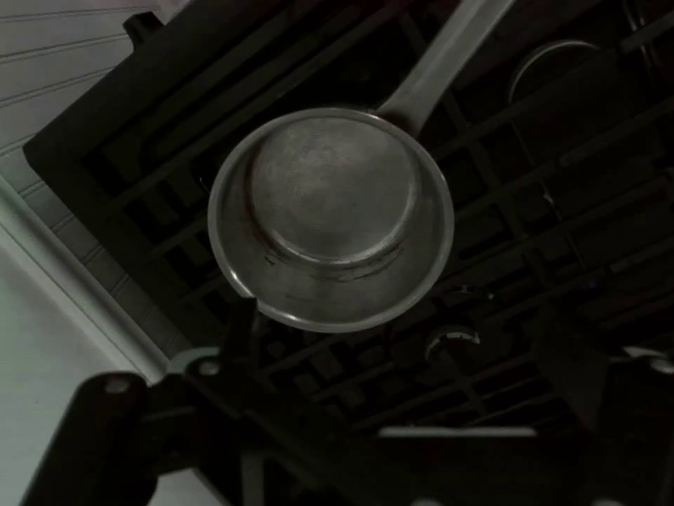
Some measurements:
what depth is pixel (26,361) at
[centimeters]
Approximately 44.8 centimeters.
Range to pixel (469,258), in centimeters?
Approximately 45.5 centimeters.
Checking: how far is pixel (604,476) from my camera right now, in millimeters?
Approximately 77 millimeters.
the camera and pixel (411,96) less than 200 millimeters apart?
No.
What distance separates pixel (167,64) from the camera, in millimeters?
Approximately 360 millimeters.
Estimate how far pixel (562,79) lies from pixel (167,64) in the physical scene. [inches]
Approximately 10.7 inches.
